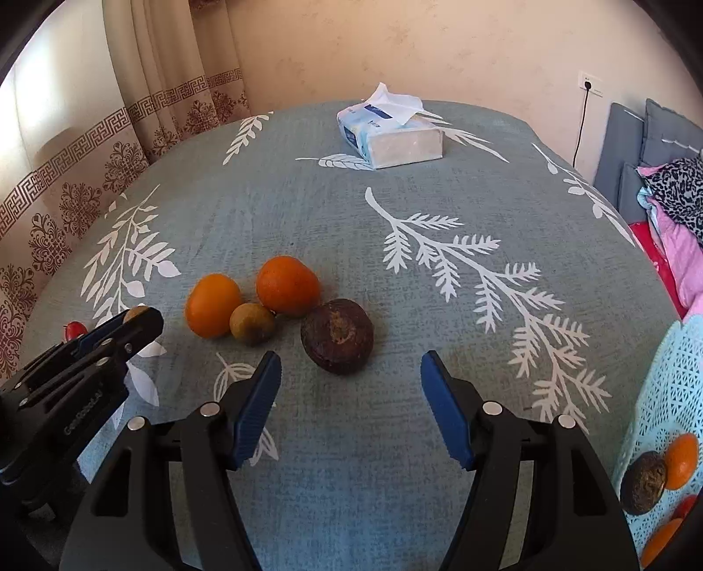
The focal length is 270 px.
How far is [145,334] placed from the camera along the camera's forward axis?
124 millimetres

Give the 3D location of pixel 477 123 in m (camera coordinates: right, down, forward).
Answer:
(0.212, -0.271, 0.348)

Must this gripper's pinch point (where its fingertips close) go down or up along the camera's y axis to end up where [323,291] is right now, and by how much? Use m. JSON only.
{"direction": "up", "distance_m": 0.034}

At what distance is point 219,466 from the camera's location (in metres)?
0.052

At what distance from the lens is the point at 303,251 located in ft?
0.678

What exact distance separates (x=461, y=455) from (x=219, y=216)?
285 millimetres

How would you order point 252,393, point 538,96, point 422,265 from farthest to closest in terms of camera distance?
point 538,96, point 422,265, point 252,393

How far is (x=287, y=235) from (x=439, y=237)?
12.4 cm

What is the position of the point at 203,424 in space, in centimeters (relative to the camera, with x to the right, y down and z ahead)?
(-4.3, 4.0, 6.4)

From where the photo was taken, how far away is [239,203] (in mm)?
265

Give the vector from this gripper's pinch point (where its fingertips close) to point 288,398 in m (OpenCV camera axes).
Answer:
(-0.034, 0.023, 0.007)

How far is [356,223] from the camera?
0.719ft

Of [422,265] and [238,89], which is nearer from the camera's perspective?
[422,265]

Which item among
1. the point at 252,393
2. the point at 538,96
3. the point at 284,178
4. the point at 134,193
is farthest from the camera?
the point at 538,96

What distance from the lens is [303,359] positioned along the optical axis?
0.150 meters

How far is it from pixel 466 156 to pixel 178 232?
349mm

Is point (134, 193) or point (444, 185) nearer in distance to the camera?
point (444, 185)

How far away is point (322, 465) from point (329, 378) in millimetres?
48

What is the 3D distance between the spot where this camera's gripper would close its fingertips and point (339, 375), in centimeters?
1.7

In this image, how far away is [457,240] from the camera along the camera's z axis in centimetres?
19.5

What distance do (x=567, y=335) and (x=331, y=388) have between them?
0.507 feet

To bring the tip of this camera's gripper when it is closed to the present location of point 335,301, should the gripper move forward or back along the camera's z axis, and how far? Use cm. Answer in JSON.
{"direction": "forward", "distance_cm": 1.9}

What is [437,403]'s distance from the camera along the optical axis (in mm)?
90

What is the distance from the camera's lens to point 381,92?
0.962ft

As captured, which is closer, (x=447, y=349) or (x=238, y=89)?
(x=447, y=349)

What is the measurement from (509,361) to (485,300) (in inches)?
1.75

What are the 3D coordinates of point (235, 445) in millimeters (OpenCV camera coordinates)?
(-31, 44, 61)
